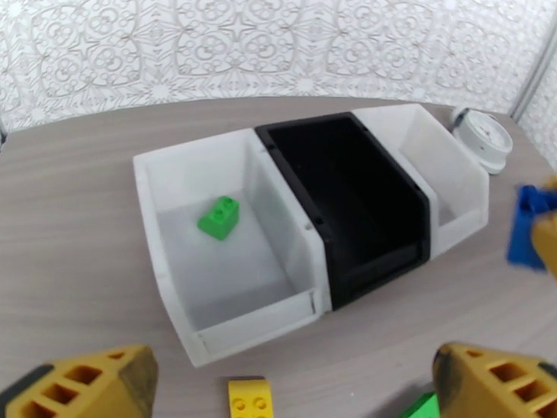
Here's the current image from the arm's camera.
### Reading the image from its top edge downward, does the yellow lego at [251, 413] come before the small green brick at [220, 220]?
No.

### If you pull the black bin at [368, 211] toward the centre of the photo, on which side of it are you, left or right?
Left.

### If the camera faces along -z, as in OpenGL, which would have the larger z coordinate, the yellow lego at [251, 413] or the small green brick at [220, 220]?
The yellow lego.

